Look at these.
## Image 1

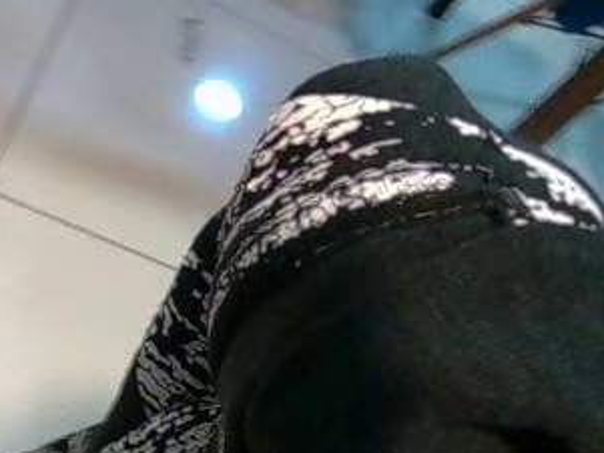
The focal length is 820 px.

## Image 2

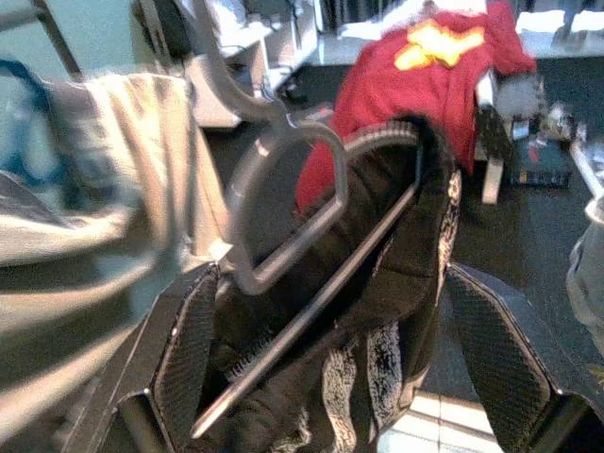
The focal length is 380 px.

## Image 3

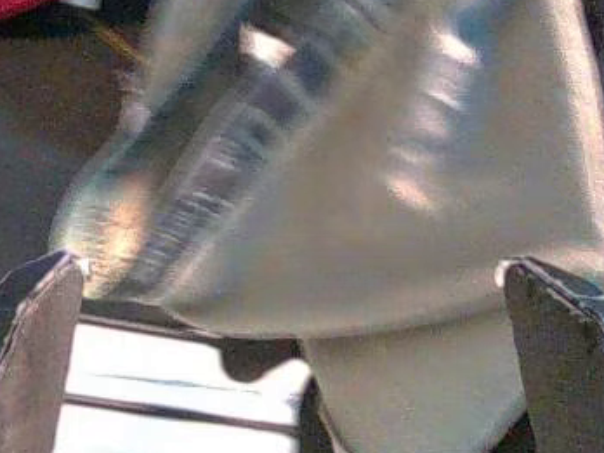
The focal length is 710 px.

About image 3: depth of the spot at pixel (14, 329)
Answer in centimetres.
8.1 cm

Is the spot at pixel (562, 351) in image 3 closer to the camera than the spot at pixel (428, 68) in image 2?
Yes

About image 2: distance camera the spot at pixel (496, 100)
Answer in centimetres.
94.4 cm

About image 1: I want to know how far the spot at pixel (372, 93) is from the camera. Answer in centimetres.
9.6 cm

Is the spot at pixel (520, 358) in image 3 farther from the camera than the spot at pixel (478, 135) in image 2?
No

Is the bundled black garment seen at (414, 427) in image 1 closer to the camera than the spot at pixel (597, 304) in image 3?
Yes

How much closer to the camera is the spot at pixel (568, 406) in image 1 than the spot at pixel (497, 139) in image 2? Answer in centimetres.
85.4 cm

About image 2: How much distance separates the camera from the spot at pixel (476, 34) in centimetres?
110.2 cm

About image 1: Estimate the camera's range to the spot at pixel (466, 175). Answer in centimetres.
7.3 cm

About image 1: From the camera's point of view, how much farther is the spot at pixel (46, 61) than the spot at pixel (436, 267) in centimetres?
105.7 cm

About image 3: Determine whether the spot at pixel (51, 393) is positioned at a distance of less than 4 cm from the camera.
No

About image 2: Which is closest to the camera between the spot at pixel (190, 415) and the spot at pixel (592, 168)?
The spot at pixel (190, 415)

